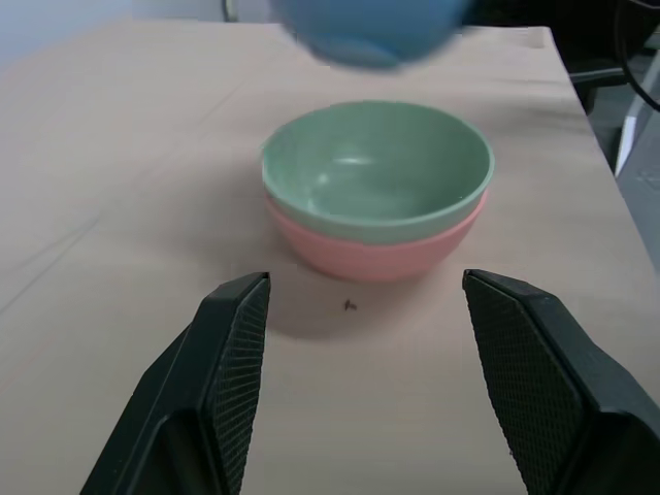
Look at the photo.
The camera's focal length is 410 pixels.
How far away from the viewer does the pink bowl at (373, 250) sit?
20.9 centimetres

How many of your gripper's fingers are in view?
Two fingers

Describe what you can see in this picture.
A green bowl sits inside a pink bowl on a pale tabletop, with a blurry blue object above them and two black gripper fingers in the foreground.

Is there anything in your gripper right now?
No, the gripper's jaws are open with nothing between them.

